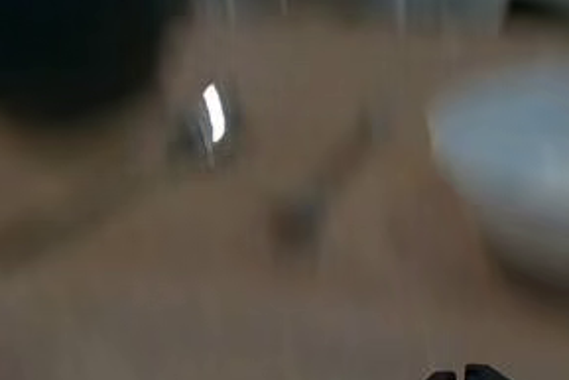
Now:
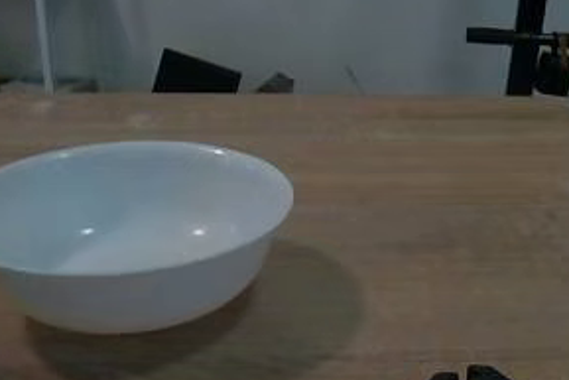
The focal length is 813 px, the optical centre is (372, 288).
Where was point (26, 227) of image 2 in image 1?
[496, 151]
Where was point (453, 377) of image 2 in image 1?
on the gripper
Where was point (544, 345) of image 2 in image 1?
out of view
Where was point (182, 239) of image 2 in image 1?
out of view
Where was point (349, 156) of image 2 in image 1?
out of view
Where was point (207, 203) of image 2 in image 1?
out of view
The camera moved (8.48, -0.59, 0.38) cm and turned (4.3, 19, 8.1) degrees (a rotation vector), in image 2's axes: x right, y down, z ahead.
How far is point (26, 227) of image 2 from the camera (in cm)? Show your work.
In image 1: (496, 151)
Lens distortion: small
Corrected for the turn = (496, 151) rotated by (-4.3, -19, -8.1) degrees = (208, 216)
Shift in x = 208 − 26 = 182 px
Pixels from centre = 208 − 372 = -164 px
Depth = (focal length × move right − pixels from centre × move ahead) / shift = (813 × 8.48 − (-164) × 0.38) / 182 = (6894.24 − (-62.32)) / 182 = 6956.56 / 182 = 38.2 cm
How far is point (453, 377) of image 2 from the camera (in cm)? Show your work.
In image 1: it moves with the camera, so can't triangulate
Estimated depth ≈ 10.2 cm
